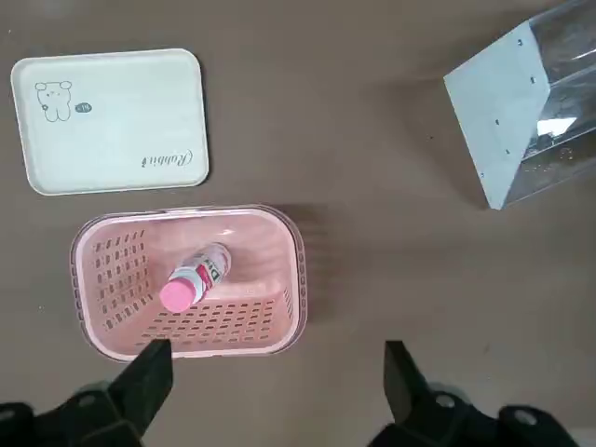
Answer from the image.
What is the distance between the point at (482,290) and the pink basket at (187,324), measured point to point in centimeters? Round it.
Answer: 51 cm
What distance is the point at (298,162) from the camera at in centimeters? Round it.
Answer: 61 cm
depth from camera for the pink basket at (187,324)
Report lengths in centimeters. Round it.
Answer: 57 cm
How far is the point at (146,77) from me, looking through this camera in centimeters? Round it.
Answer: 59 cm
Find the distance between the point at (482,290) and the camera. Report lengths in centimeters. Round it.
Answer: 64 cm
the depth at the point at (182,164) in centimeters? Round it.
Answer: 61 cm
